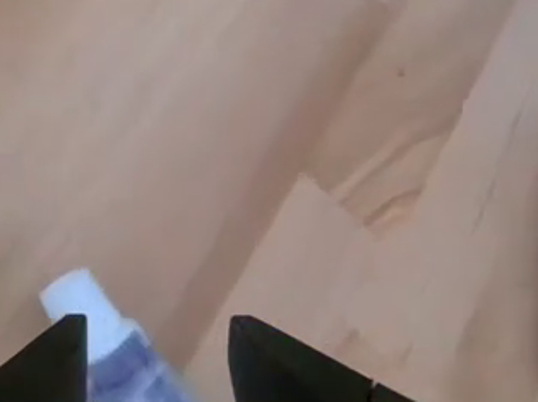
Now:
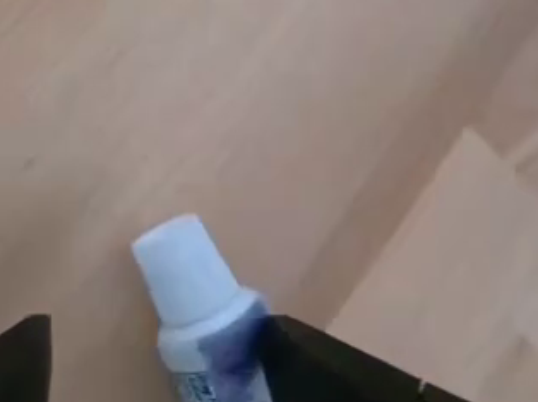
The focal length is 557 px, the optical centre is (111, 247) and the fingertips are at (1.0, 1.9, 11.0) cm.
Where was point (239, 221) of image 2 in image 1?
[127, 261]
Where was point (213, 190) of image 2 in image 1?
[106, 239]
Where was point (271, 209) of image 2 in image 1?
[152, 250]
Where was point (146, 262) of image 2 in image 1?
[50, 306]
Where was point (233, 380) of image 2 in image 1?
[115, 392]
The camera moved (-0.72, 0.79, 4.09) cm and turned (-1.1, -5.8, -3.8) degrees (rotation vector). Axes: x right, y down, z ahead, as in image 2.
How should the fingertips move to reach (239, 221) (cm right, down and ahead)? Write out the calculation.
Match in image 1: (127, 261)
Lens distortion: small
Corrected for the turn = (127, 261) rotated by (1.1, 5.8, 3.8) degrees = (183, 253)
Shift in x = 183 − 239 = -56 px
Pixels from centre = 183 − 111 = 72 px
Depth = (focal length × move right − pixels from centre × move ahead) / shift = (557 × (-0.72) − 72 × 4.09) / (-56) = (-401.04 − 294.48) / (-56) = -695.52 / (-56) = 12.4 cm
Right of the camera = (x − centre x) × depth / focal length = (239 − 111) × 12.4 / 557 = 2.8 cm
Down from the camera = (y − centre y) × depth / focal length = (221 − 247) × 12.4 / 557 = -0.6 cm
Offset = (right, down, depth) − fingertips = (2.8, -0.6, 12.4) − (1.0, 1.9, 11.0) = (1.8, -2.5, 1.4) cm
Between the fingers? no
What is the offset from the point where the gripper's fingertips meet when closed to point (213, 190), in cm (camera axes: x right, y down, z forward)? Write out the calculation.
Match in image 1: (106, 239)
Lens distortion: small
Corrected for the turn = (106, 239) rotated by (1.1, 5.8, 3.8) degrees = (163, 230)
Shift in x = 163 − 213 = -50 px
Pixels from centre = 163 − 111 = 52 px
Depth = (focal length × move right − pixels from centre × move ahead) / shift = (557 × (-0.72) − 52 × 4.09) / (-50) = (-401.04 − 212.68) / (-50) = -613.72 / (-50) = 12.3 cm
Right of the camera = (x − centre x) × depth / focal length = (213 − 111) × 12.3 / 557 = 2.3 cm
Down from the camera = (y − centre y) × depth / focal length = (190 − 247) × 12.3 / 557 = -1.3 cm
Offset = (right, down, depth) − fingertips = (2.3, -1.3, 12.3) − (1.0, 1.9, 11.0) = (1.3, -3.2, 1.3) cm
Between the fingers? no
